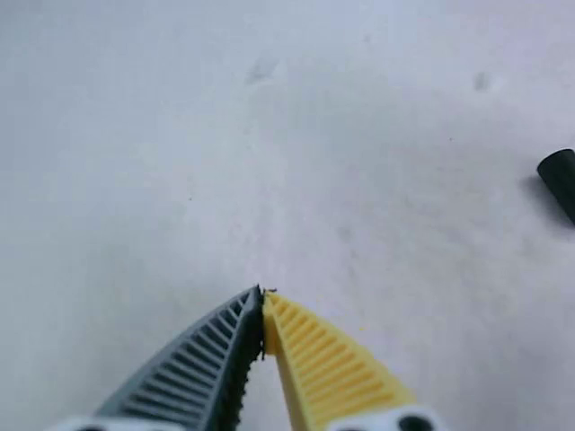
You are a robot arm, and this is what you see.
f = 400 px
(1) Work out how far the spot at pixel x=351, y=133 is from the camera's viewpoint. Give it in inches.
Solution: Its depth is about 9.1 inches.
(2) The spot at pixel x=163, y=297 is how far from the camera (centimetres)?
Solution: About 19.5 centimetres.
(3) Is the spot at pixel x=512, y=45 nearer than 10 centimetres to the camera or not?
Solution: No
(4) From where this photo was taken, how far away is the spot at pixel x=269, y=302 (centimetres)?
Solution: 12.2 centimetres or so.
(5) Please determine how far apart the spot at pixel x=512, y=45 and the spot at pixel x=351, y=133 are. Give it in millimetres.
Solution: roughly 118 millimetres
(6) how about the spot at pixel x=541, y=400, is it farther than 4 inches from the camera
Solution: Yes
